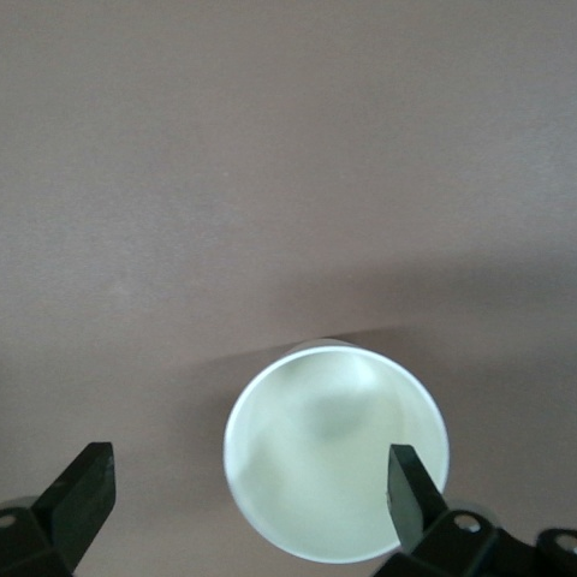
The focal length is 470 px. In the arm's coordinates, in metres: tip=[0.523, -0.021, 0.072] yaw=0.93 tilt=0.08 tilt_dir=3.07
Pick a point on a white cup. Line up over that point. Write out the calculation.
White cup: pixel (291, 486)
Spot straight below the gripper: (259, 437)
Offset right in the image ≈ 0.013 m
Offset up in the image ≈ -0.021 m
Image right, in the arm's axes = (cos(yaw), sin(yaw)) = (cos(0.93), sin(0.93)) = (0.598, 0.802)
Image up, in the arm's axes = (-sin(yaw), cos(yaw)) = (-0.802, 0.598)
Move = offset right * image right + offset up * image up = 0.013 * (0.598, 0.802) + (-0.021) * (-0.802, 0.598) = (0.025, -0.002) m
Target = tip + move = (0.523, -0.021) + (0.025, -0.002) = (0.548, -0.023) m
Distance to move = sqrt(0.025^2 + (-0.002)^2) = 0.025 m
Lined up before the move (within 0.02 m)? 0.025 >= 0.02, so no
